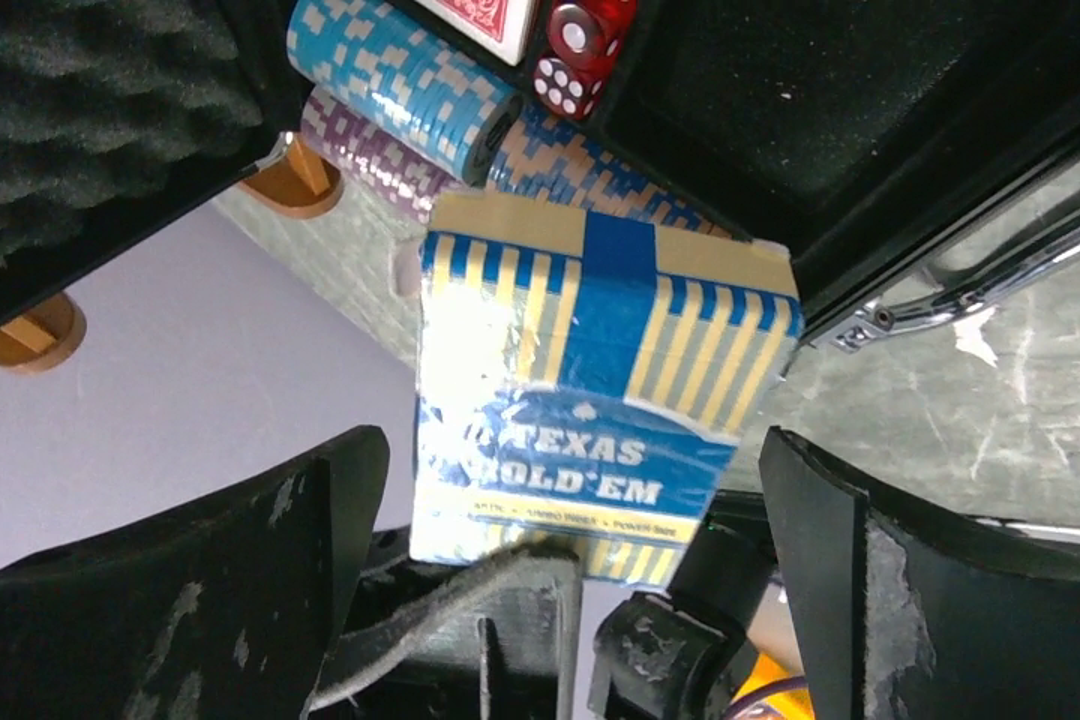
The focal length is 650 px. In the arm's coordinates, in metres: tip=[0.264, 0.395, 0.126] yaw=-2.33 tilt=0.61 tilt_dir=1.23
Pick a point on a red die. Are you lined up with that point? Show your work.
Red die: at (576, 30)
Where the gripper would land, going straight down: (773, 151)
Offset right in the image ≈ -0.053 m
Offset up in the image ≈ 0.033 m
Image right, in the arm's axes = (cos(yaw), sin(yaw)) = (cos(-2.33), sin(-2.33)) = (-0.688, -0.725)
Image up, in the arm's axes = (-sin(yaw), cos(yaw)) = (0.725, -0.688)
Move = offset right × image right + offset up × image up = -0.053 × (-0.688, -0.725) + 0.033 × (0.725, -0.688) = (0.060, 0.016) m
Goal = tip + move = (0.264, 0.395) + (0.060, 0.016) = (0.324, 0.411) m
Length of the move = √(0.060² + 0.016²) = 0.062 m
Lined up (within 0.02 m)? 0.062 ≥ 0.02, so no
